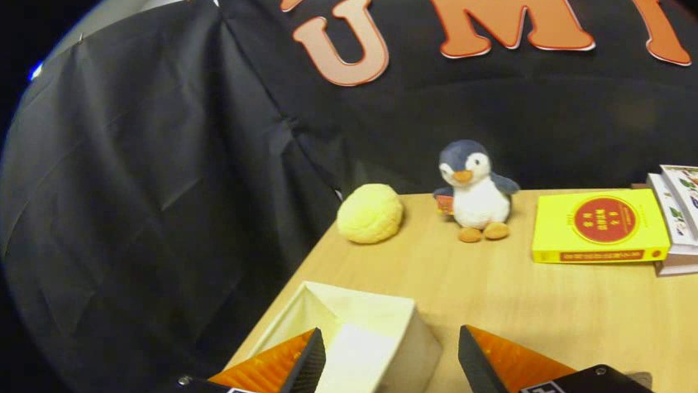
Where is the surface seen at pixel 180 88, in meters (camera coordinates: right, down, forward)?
(-0.612, -0.449, 0.755)

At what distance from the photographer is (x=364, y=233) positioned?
595 mm

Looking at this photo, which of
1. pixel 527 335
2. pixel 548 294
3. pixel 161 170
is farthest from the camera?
pixel 161 170

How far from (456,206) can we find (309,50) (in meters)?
0.695

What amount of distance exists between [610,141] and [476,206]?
0.402m

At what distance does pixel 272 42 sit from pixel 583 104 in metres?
0.958

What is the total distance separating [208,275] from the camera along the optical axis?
2.641 ft

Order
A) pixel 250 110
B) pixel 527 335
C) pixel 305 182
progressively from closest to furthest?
pixel 527 335 → pixel 250 110 → pixel 305 182

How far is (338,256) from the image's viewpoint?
656mm

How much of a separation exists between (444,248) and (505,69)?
1.588ft

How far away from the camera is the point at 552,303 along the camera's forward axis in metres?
0.297

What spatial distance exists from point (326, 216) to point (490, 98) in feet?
2.723

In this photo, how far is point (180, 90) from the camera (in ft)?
2.483

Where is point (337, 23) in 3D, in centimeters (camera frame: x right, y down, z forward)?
(-5.8, -56.7, 62.4)

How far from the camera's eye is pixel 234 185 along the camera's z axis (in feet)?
3.070

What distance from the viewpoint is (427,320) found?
0.385 m

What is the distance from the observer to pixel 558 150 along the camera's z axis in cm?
50.2

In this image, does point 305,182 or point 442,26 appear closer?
point 442,26

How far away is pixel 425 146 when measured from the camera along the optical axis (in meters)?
0.761

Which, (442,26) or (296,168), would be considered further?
(296,168)

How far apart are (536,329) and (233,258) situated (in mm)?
925

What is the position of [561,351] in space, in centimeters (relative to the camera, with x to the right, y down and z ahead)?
(28.3, 23.8, 22.2)

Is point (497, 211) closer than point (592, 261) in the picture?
No
